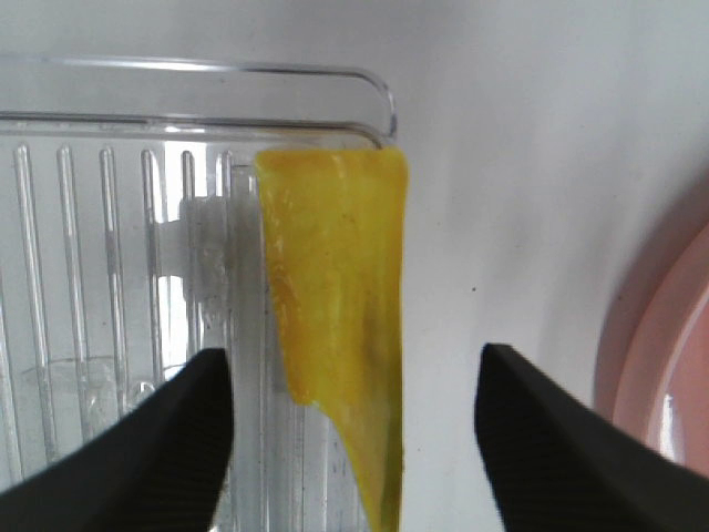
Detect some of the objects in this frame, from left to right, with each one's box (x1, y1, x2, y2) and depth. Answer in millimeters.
clear plastic tray: [0, 57, 395, 532]; 162 mm
pink bowl: [612, 226, 709, 475]; 174 mm

